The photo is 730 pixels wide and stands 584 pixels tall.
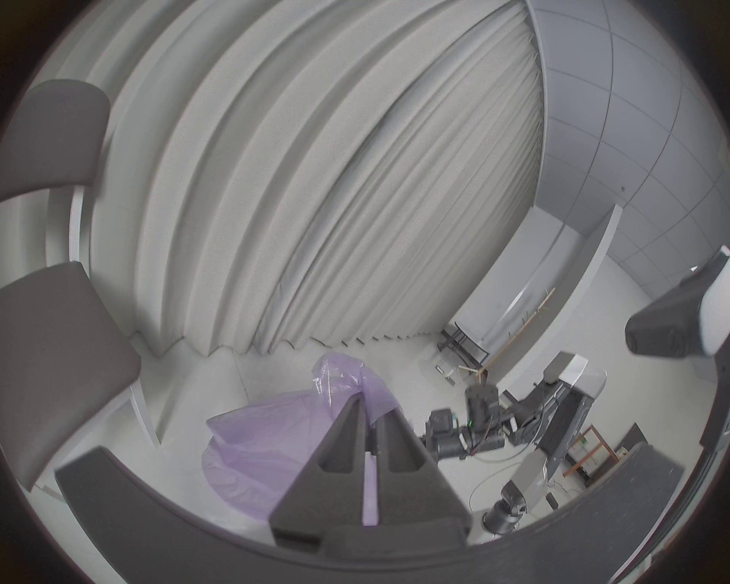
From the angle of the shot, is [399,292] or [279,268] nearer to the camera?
[279,268]

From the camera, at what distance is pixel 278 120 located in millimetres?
414

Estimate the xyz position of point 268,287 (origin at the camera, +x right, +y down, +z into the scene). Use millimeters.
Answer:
(-363, -22, 704)

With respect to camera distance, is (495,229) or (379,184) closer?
(379,184)

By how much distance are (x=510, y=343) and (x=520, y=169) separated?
2.200m

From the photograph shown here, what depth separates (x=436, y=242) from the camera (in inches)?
50.83

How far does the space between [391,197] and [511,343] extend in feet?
8.738

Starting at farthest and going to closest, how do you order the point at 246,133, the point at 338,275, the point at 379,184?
the point at 338,275, the point at 379,184, the point at 246,133

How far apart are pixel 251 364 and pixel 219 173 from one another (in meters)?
0.790

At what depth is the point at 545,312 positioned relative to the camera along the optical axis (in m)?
1.843

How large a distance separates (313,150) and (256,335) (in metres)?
0.819

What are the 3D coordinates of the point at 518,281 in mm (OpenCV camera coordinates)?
(2578, -200, 2798)

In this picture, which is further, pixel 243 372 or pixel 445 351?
pixel 445 351

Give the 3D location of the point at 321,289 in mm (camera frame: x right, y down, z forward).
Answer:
(-211, -19, 961)

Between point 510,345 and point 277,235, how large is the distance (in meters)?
3.001

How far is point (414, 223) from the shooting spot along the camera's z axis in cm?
101.5

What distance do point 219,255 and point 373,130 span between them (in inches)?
26.28

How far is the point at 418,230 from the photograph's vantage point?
1.044 meters

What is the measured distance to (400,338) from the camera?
213.5 cm

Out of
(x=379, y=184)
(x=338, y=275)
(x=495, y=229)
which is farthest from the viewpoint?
(x=495, y=229)

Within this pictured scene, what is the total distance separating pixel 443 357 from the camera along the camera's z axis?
2.487 meters

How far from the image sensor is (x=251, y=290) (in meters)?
0.705

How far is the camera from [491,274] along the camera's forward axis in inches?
120.34
